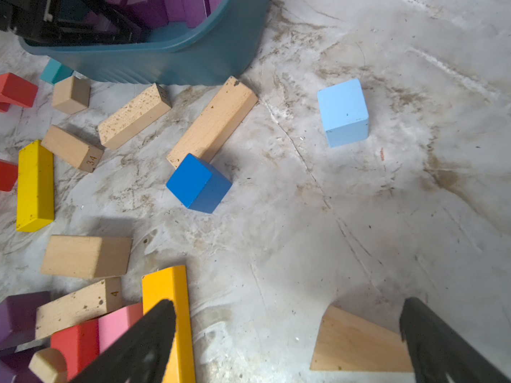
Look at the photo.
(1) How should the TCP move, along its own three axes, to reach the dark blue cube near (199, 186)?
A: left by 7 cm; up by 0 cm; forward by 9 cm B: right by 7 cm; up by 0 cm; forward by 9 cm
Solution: A
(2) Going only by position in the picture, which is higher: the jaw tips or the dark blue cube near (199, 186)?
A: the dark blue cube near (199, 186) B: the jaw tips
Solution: A
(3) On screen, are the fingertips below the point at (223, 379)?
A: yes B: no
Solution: B
